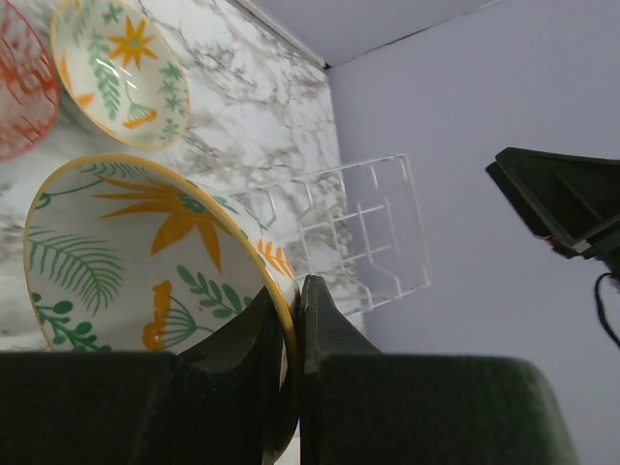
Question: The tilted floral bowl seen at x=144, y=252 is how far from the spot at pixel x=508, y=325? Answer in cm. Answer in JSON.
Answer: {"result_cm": 69.6}

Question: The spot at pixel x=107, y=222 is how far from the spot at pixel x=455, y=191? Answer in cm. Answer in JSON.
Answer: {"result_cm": 68.2}

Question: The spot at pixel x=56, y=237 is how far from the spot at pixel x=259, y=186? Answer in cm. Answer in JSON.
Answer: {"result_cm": 38.8}

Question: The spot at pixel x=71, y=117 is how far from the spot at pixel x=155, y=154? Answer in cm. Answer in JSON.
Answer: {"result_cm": 8.3}

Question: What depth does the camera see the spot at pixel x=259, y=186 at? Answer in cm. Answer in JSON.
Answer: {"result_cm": 52.5}

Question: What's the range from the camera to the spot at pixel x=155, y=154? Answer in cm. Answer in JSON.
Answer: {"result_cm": 38.0}

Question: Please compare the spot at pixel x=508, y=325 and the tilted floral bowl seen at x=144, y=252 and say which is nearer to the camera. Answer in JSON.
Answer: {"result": "tilted floral bowl seen at x=144, y=252"}

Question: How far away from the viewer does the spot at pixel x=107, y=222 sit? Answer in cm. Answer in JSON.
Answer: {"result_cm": 14.9}

